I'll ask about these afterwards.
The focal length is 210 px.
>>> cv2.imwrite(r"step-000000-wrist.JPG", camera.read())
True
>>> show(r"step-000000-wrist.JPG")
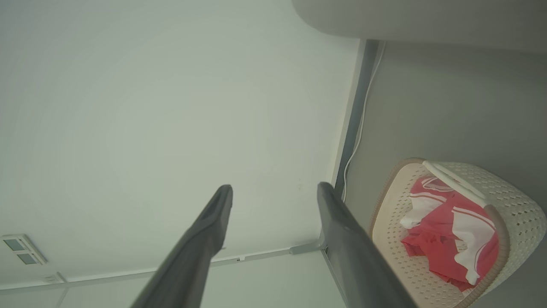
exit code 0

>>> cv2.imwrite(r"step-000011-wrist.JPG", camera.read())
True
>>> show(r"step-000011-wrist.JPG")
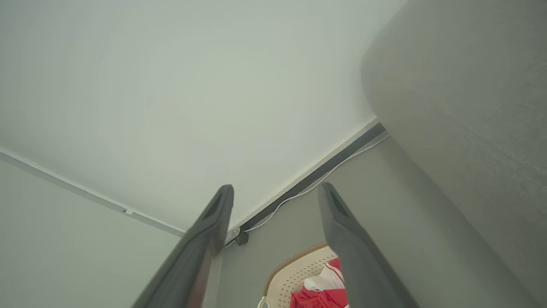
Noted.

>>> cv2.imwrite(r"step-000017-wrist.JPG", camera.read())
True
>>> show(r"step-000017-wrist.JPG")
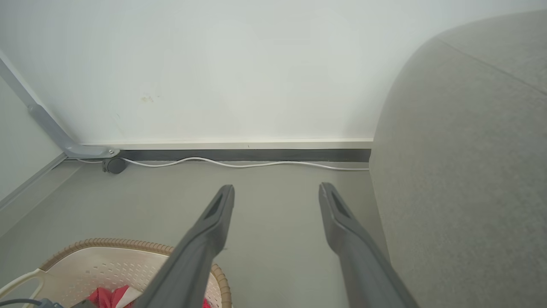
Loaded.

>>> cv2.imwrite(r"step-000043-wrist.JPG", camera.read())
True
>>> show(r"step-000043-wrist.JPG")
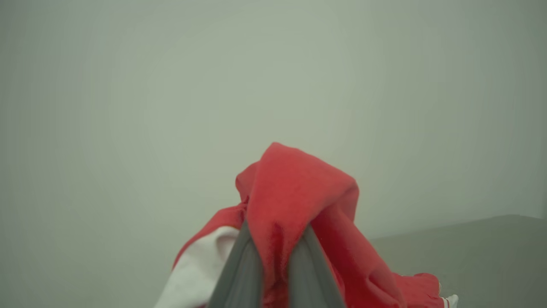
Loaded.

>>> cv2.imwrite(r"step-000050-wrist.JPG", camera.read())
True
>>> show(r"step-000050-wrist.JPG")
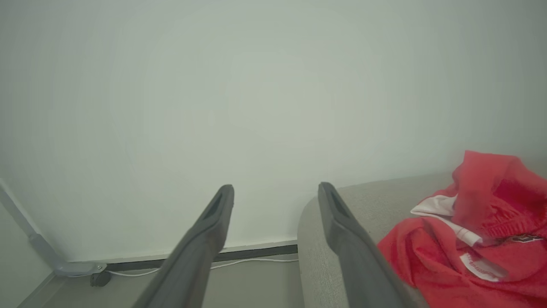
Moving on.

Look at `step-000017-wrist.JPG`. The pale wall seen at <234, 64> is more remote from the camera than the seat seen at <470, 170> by 34 centimeters.
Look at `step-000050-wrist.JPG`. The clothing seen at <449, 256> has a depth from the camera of 21 centimeters.
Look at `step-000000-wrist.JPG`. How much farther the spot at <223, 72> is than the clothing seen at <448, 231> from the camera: 23 centimeters.
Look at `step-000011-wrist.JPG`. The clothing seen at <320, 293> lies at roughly 48 centimeters from the camera.
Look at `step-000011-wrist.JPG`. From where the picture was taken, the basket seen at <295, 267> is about 55 centimeters away.
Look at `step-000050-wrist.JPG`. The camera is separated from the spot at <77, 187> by 68 centimeters.
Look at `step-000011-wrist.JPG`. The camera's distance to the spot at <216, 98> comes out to 65 centimeters.
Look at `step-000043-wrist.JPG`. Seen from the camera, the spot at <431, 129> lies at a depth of 66 centimeters.
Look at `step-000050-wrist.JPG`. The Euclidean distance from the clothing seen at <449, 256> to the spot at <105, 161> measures 82 centimeters.
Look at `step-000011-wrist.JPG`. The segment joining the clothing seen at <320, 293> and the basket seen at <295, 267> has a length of 9 centimeters.
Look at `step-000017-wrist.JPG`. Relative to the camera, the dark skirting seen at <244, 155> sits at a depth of 65 centimeters.
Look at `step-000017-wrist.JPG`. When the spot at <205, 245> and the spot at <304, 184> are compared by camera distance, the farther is the spot at <304, 184>.
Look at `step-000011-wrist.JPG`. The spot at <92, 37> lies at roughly 52 centimeters from the camera.
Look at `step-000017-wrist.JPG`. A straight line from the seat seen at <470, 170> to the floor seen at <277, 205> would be 41 centimeters long.
